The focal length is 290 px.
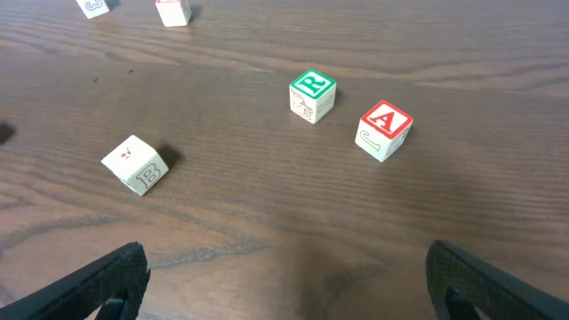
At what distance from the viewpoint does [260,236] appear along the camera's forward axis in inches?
8.08

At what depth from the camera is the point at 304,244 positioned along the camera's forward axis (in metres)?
0.201

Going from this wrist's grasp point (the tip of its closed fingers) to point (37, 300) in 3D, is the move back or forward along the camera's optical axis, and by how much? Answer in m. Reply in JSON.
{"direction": "back", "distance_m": 0.034}

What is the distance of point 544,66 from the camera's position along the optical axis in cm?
28.7

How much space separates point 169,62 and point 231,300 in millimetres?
259

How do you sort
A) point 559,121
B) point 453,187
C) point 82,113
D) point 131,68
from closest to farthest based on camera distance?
point 453,187 → point 559,121 → point 82,113 → point 131,68

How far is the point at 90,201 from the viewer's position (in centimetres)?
22.9

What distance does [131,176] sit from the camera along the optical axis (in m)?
0.209

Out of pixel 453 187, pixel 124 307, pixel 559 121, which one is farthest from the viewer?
pixel 559 121

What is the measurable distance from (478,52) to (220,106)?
0.278 metres

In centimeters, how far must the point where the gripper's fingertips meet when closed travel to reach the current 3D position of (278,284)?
10.4

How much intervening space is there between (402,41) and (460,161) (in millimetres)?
162

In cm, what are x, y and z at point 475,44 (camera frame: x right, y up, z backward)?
(21.1, 12.5, -31.2)

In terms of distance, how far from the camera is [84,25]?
374 millimetres

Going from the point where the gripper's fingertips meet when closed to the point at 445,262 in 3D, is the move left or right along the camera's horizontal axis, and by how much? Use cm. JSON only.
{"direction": "right", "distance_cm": 4.7}

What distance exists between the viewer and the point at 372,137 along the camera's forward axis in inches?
8.80

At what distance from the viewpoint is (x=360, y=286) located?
18.3 cm

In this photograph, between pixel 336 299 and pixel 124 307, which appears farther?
pixel 336 299

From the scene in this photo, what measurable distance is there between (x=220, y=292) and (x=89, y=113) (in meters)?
0.223

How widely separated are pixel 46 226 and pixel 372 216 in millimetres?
246

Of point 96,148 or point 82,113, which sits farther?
point 82,113

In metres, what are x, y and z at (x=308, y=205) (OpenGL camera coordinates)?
(0.020, -0.035, -0.217)

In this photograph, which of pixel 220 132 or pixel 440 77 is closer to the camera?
pixel 220 132

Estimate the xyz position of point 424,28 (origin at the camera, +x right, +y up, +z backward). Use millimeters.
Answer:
(166, 152, -333)

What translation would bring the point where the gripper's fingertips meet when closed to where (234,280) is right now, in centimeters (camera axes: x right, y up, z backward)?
(-3.1, -4.6, -9.5)

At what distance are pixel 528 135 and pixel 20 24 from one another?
1.958ft

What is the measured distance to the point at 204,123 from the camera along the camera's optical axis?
0.881ft
